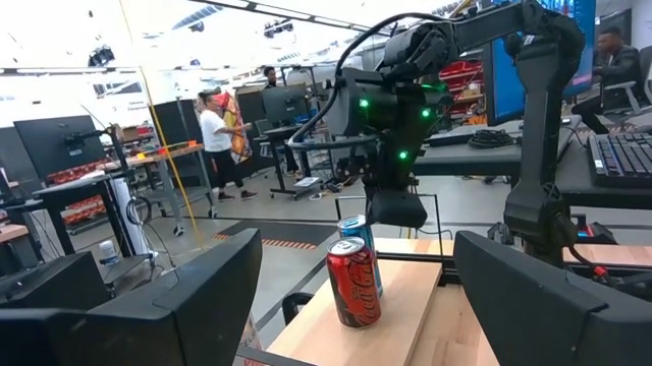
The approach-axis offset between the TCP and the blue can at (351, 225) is 37.1 cm.
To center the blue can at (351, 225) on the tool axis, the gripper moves 2.4 cm to the right and 18.0 cm down.
